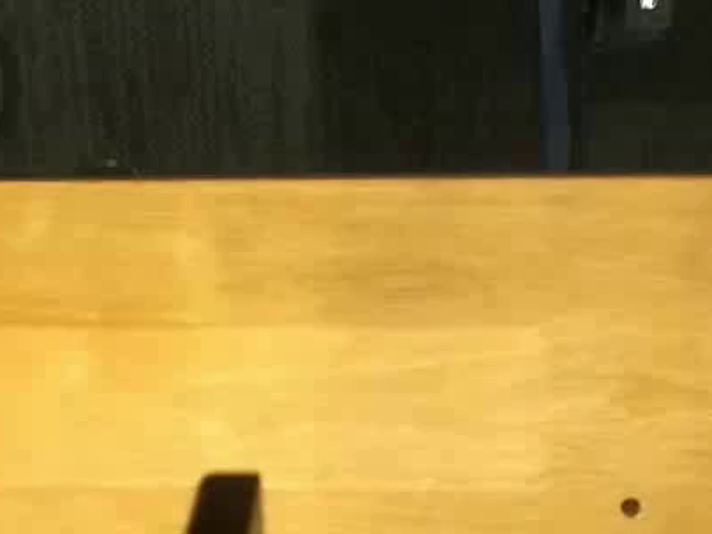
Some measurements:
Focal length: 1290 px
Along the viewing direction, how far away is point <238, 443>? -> About 60.2 centimeters
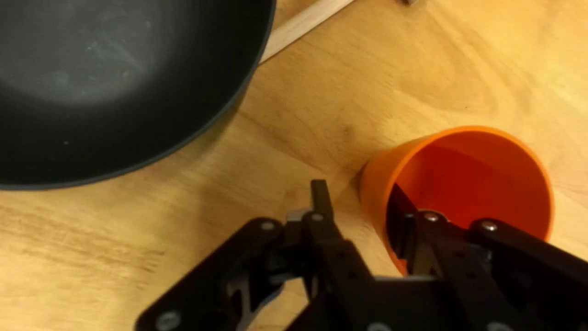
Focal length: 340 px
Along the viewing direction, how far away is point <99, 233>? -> About 18.0 centimeters
